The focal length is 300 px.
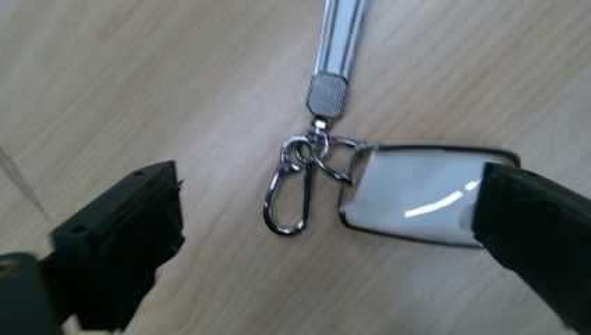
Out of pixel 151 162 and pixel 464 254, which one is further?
pixel 151 162

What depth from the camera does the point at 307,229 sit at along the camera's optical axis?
140 mm

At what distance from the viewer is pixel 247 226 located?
145mm

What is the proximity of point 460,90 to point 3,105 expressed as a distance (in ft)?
0.753

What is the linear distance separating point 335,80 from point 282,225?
6.9 cm

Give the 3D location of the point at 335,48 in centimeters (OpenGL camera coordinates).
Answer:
(1.6, 4.8, -12.2)

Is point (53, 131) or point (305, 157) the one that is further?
point (53, 131)

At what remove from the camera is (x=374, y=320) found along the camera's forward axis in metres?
0.138

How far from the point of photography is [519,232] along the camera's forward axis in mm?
76

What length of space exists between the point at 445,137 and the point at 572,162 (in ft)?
0.164

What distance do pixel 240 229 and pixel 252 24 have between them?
9.6 cm

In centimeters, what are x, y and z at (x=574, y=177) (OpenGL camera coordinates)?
(11.4, -0.4, -12.2)

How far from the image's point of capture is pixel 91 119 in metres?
0.154

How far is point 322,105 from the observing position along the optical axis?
0.127 m

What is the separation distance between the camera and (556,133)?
122 mm

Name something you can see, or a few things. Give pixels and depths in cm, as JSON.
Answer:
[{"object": "knurled metal cap", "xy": [328, 95], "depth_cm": 12.6}, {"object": "grey striped strap", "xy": [340, 32], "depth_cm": 12.0}, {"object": "key fob", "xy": [411, 200], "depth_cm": 11.9}, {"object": "silver clip", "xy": [287, 194], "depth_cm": 14.0}]

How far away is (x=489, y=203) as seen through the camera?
3.37 inches
